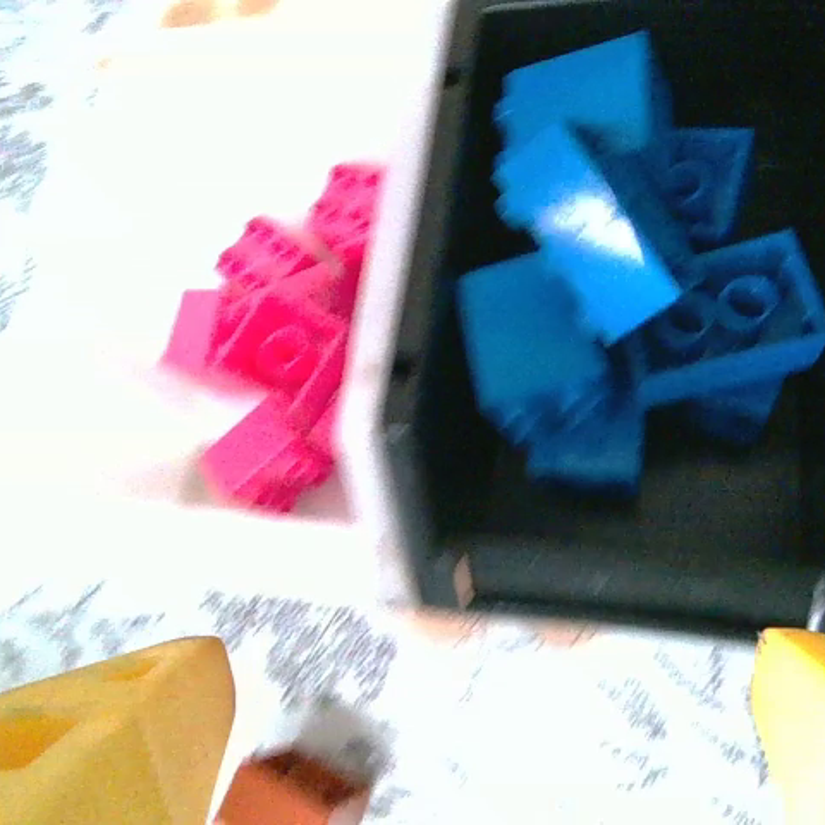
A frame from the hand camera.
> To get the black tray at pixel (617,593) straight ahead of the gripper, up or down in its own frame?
down
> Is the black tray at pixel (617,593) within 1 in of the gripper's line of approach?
no
